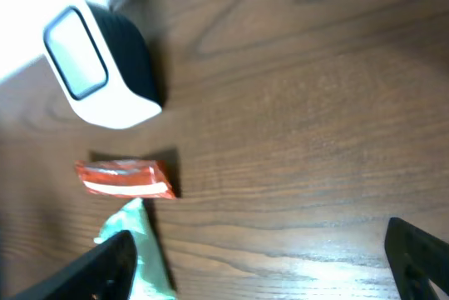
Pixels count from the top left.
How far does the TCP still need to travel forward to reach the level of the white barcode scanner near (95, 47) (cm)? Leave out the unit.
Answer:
20.3
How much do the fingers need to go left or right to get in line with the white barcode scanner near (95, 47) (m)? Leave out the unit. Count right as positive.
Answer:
-0.154
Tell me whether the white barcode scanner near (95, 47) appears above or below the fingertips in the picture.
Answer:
above
